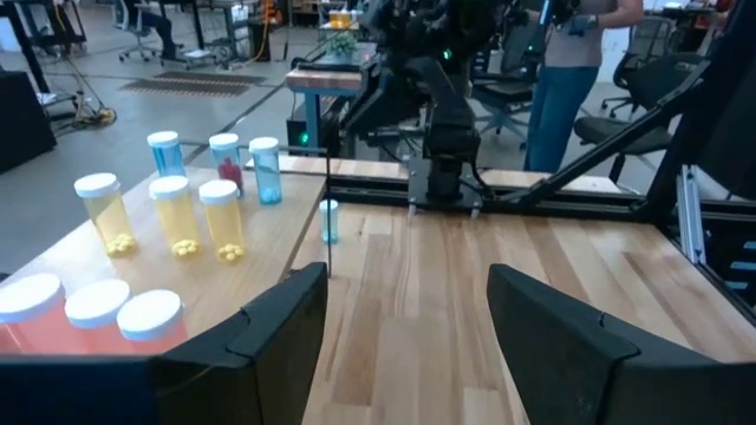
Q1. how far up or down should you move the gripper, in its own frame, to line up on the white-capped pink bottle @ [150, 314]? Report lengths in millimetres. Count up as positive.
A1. -47

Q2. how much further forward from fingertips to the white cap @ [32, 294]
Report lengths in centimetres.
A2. 6

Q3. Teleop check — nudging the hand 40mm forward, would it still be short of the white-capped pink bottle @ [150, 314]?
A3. yes

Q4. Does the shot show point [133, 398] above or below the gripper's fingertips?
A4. below

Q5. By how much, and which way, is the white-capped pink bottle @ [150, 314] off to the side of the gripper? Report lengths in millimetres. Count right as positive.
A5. -116

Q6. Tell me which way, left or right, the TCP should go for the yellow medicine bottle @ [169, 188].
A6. left

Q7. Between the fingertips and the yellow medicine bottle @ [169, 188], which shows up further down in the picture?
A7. the fingertips

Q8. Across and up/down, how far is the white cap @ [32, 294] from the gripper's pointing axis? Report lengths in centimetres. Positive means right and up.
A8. [-18, -4]

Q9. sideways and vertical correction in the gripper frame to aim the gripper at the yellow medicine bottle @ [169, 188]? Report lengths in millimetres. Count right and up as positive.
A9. [-165, -21]

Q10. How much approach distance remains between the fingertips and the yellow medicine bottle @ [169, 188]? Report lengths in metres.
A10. 0.17

